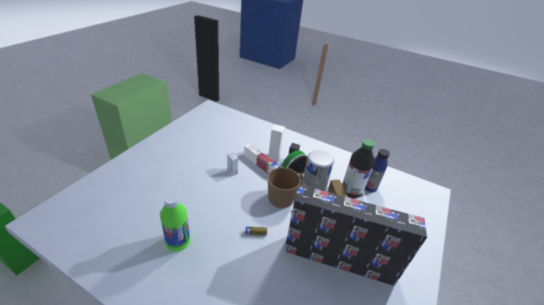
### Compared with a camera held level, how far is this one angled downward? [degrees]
38°

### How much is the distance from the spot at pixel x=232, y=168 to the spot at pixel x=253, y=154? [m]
0.092 meters

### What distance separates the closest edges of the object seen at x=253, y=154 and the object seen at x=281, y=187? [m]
0.041 meters

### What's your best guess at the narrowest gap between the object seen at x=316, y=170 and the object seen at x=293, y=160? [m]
0.012 meters

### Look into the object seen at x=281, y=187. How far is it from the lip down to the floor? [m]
0.077 meters

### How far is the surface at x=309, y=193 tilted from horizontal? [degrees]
0°

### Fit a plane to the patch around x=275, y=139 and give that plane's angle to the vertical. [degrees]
0°

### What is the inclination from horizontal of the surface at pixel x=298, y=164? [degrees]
89°

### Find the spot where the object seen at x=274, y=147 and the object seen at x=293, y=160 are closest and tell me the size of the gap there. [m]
0.057 meters

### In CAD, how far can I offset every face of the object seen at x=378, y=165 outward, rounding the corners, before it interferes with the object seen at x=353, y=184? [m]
0.010 meters

